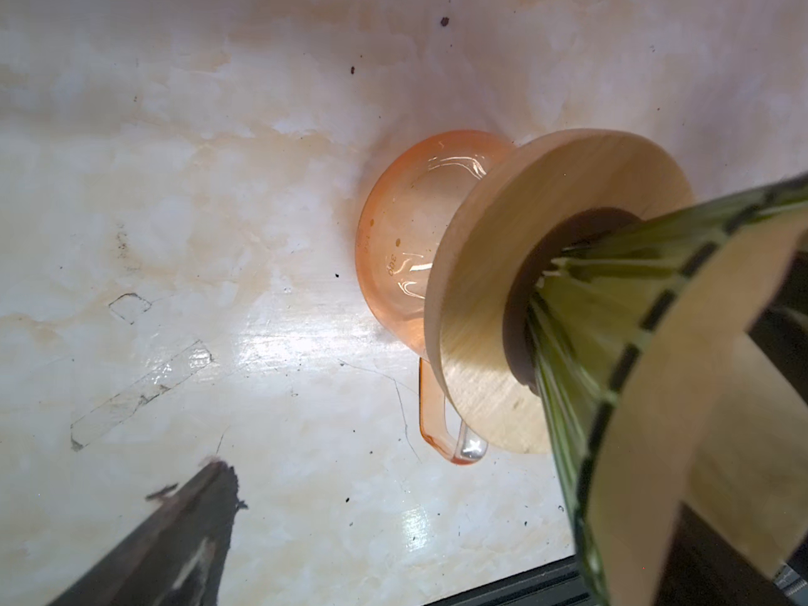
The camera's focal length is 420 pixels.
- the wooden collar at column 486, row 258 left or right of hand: right
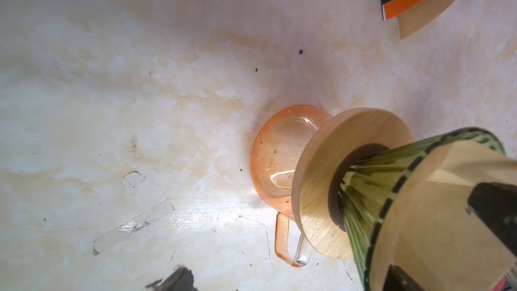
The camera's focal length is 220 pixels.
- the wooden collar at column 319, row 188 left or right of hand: right
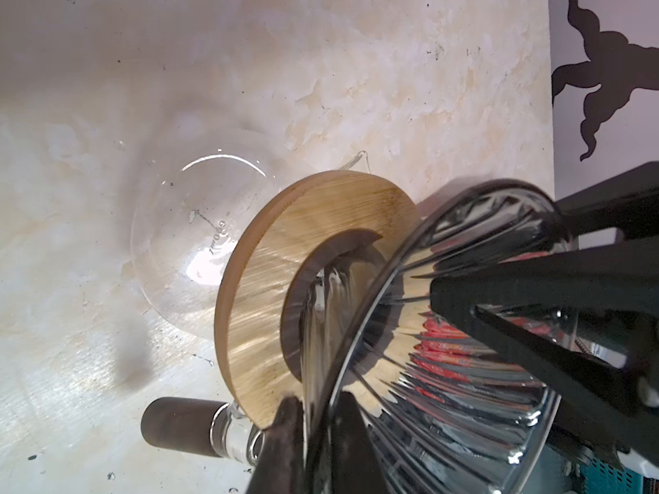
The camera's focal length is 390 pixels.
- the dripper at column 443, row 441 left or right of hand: right
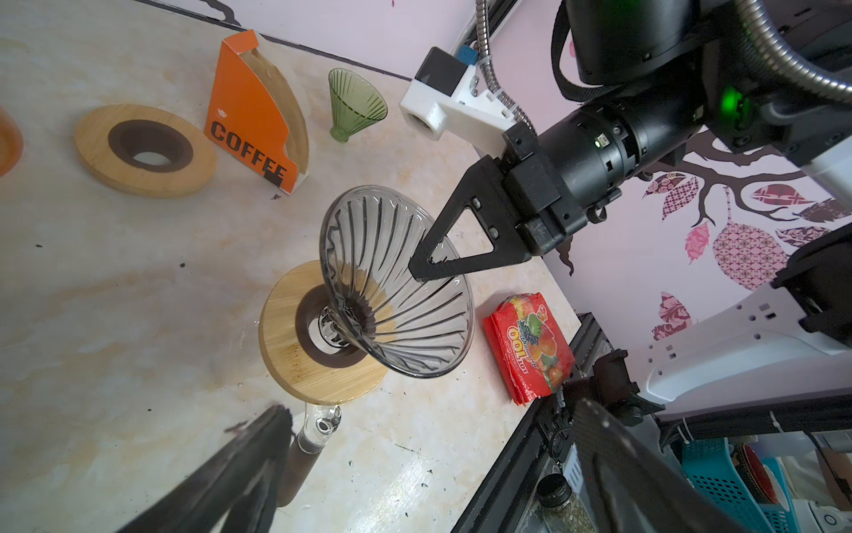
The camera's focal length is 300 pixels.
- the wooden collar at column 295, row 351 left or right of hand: left
